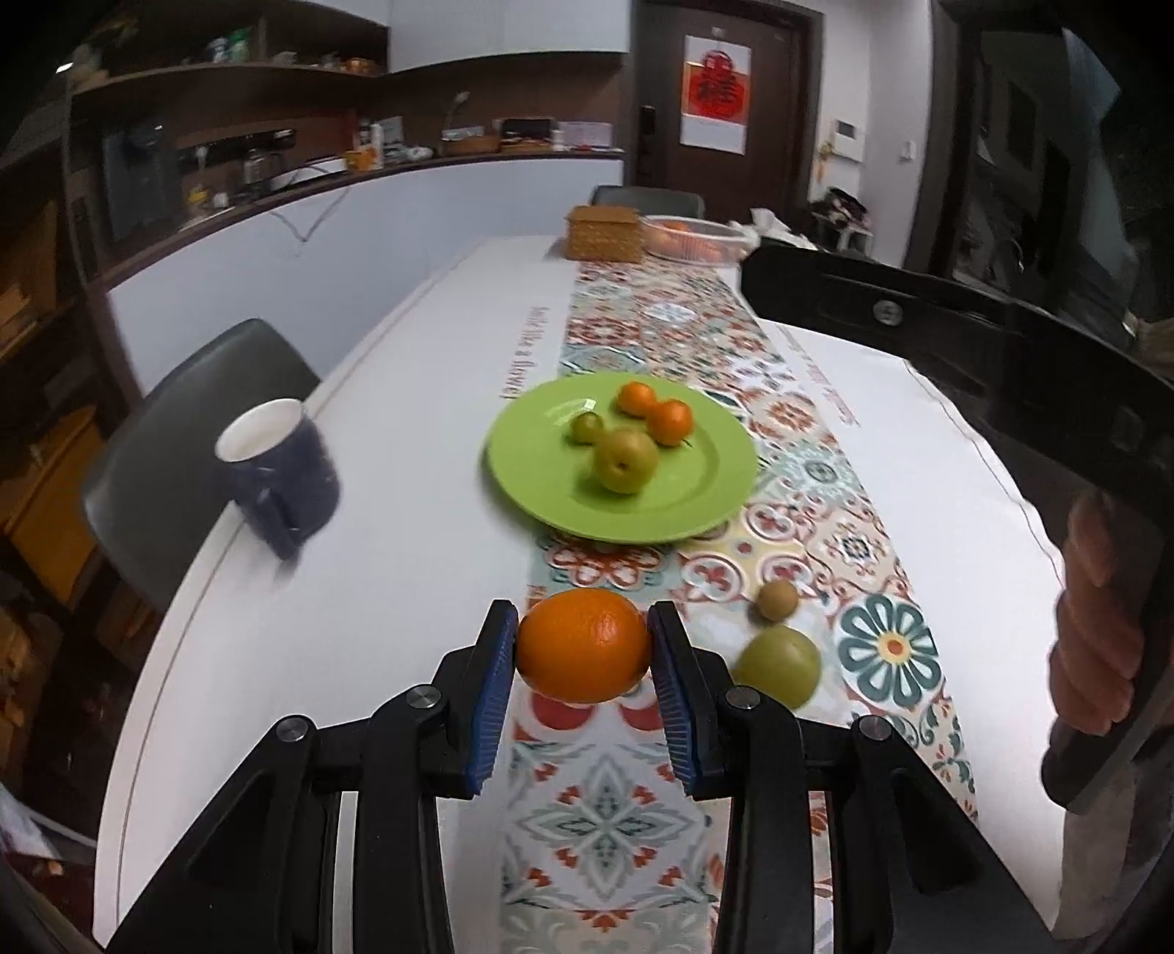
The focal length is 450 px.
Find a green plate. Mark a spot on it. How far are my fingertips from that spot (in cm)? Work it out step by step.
Where the fingertips would meet: at (581, 617), depth ≈ 13.1 cm
Green plate: at (661, 514), depth ≈ 31.1 cm
Forward = object depth - fingertip depth = 31.1 - 13.1 = 18.0 cm
Right of the fingertips ≈ 5.5 cm
Down from the fingertips ≈ -2.4 cm
Straight-line distance = √(forward² + right² + down²) = √(18.0² + 5.5² + (-2.4)²) = 19.0 cm
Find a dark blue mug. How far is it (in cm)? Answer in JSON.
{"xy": [279, 470], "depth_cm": 25.8}
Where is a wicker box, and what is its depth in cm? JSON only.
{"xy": [604, 234], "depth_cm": 81.5}
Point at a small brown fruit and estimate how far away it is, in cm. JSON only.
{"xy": [776, 600], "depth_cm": 25.2}
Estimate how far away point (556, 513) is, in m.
0.30
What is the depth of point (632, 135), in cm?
162.4
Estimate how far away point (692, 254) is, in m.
0.87
